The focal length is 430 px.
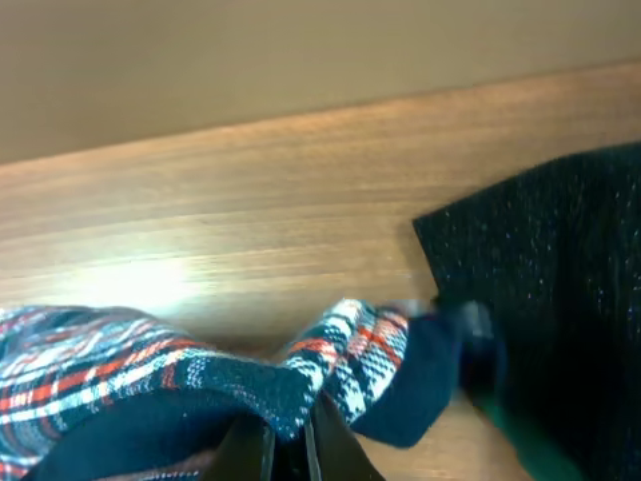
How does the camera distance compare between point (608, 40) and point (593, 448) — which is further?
point (608, 40)

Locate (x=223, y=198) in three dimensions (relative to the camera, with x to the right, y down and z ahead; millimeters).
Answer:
(-98, -42, 431)

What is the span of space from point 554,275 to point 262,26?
10.68 inches

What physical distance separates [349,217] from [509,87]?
0.19 metres

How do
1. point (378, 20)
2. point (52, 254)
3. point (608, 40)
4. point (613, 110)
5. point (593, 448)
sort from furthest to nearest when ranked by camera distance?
point (52, 254) > point (613, 110) > point (608, 40) > point (378, 20) > point (593, 448)

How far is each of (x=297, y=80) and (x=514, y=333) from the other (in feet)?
0.88

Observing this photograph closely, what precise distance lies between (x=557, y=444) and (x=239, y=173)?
13.65 inches

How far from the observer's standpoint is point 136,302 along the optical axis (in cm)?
41.9

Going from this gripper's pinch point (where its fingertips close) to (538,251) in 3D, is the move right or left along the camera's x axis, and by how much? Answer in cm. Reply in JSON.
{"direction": "right", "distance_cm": 15.8}

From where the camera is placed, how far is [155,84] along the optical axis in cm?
37.5

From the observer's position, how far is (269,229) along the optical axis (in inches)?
16.26

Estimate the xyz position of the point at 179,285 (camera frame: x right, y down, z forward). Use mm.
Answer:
(-138, 44, 416)

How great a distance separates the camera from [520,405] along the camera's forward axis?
0.32 meters

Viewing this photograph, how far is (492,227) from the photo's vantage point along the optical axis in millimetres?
333

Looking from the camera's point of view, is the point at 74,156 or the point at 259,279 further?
the point at 74,156

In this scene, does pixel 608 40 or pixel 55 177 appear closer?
pixel 608 40

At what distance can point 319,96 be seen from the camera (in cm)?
41.0

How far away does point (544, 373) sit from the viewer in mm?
299

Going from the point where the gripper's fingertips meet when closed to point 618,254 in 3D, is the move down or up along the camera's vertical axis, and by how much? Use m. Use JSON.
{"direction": "up", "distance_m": 0.026}

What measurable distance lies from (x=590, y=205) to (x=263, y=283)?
0.863 feet

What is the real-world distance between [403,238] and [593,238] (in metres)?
0.14

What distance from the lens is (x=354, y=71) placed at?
0.37m

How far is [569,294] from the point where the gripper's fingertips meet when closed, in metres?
0.26

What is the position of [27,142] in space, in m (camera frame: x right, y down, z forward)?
(-0.321, -0.108, 0.454)

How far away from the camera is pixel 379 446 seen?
347mm

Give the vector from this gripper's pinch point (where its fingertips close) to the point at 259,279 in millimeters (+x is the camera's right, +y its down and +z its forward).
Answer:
(-52, 2, 307)

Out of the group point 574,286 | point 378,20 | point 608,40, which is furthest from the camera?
point 608,40
